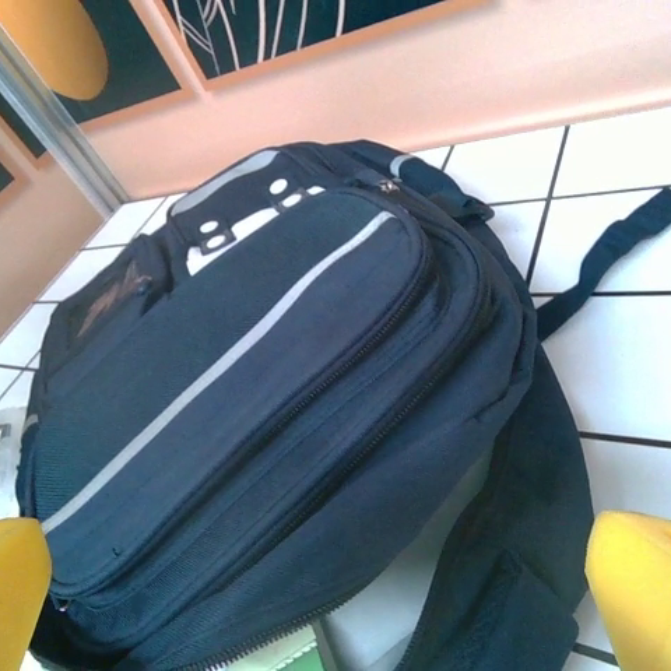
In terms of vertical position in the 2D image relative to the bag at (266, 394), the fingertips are further down.
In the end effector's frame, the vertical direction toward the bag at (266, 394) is down.
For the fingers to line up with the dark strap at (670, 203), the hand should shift 23 centimeters right.
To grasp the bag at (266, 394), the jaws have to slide left.
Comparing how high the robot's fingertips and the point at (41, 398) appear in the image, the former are lower.
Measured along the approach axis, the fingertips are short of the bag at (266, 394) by 13 centimeters.
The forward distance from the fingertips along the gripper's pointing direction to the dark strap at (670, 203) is 29 centimeters.
